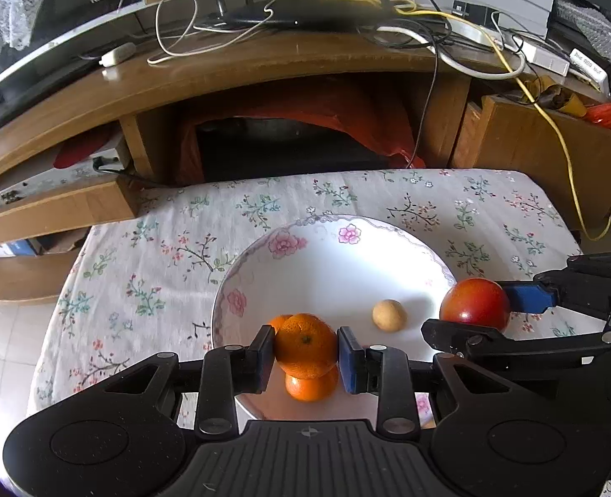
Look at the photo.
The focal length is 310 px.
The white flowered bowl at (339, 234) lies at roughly 25.5 cm from the camera.
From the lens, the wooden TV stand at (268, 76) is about 25.3 cm away.
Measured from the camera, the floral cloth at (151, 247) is 28.0 cm away.
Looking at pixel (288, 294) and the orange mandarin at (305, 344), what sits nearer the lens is the orange mandarin at (305, 344).
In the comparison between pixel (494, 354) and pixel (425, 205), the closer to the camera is pixel (494, 354).
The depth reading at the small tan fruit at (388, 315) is 20.5 cm.
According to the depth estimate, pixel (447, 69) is 27.2 cm from the camera.
